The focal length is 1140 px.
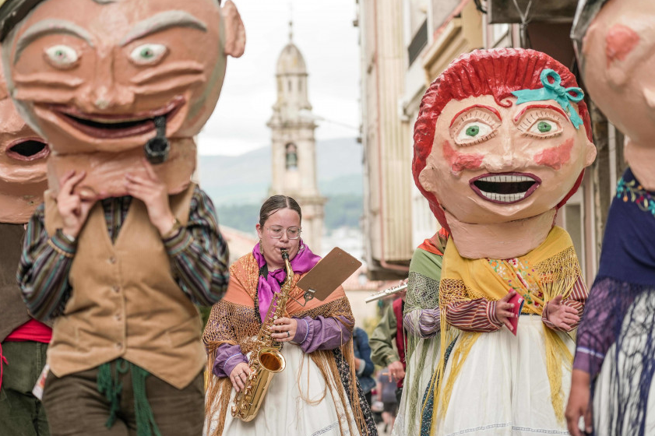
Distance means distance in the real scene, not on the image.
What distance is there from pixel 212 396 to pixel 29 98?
2.76 m

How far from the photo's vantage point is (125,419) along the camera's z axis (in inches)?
172

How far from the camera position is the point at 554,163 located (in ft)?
18.3

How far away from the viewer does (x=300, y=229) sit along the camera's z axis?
21.7 ft

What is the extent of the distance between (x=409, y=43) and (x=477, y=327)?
1698 cm

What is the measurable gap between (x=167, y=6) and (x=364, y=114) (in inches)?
1076

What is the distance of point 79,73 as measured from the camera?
420 cm

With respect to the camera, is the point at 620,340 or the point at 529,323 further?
the point at 529,323

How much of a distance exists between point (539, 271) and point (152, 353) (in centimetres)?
221

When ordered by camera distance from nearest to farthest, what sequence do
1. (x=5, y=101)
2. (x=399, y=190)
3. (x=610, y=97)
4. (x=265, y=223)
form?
(x=610, y=97) → (x=5, y=101) → (x=265, y=223) → (x=399, y=190)

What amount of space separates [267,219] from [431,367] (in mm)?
1295

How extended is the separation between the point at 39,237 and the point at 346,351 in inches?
108

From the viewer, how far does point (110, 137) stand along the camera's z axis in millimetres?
4303

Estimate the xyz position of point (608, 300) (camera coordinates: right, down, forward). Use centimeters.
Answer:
(106, 31, 428)

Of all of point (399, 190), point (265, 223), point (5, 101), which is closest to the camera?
point (5, 101)

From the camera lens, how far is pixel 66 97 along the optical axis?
4.22 metres

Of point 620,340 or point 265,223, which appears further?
point 265,223

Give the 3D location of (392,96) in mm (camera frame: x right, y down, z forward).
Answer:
(1414, -2635, 24644)

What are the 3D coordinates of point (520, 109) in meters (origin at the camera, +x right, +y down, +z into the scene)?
(0.96, -0.54, 5.65)

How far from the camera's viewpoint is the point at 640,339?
4.18 m

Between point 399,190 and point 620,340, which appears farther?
point 399,190

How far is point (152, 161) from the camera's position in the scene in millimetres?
4330

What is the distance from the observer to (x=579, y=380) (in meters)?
4.26
